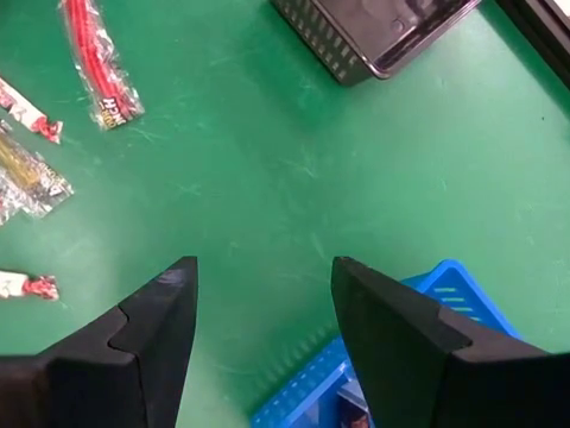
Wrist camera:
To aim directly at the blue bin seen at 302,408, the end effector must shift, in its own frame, down.
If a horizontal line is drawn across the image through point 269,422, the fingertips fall above it.
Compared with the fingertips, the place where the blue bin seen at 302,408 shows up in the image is lower.
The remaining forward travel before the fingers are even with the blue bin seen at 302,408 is 4.6 centimeters.
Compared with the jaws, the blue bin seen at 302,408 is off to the right.
